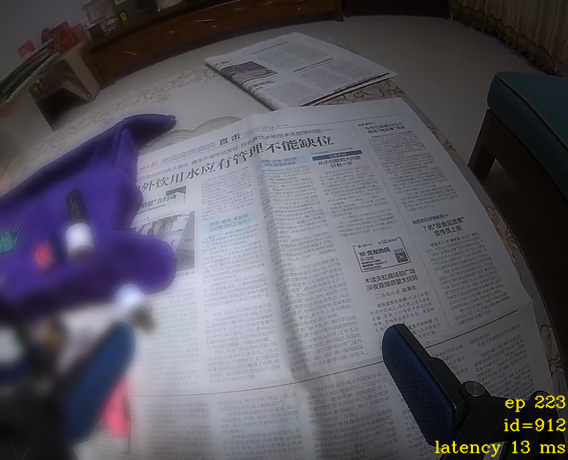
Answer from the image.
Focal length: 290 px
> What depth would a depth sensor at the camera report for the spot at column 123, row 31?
About 55.1 inches.
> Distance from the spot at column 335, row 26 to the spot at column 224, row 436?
Best guess: 83.7 inches.
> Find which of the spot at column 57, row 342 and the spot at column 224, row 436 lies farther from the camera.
The spot at column 57, row 342 is the more distant one.
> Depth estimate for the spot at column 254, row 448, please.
About 5.6 inches.
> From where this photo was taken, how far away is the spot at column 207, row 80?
16.2 inches or so.
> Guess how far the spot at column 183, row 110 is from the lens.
Approximately 14.4 inches.
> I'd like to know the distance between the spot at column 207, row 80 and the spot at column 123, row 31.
approx 68.9 inches
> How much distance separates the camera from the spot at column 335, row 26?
It's roughly 62.8 inches from the lens.
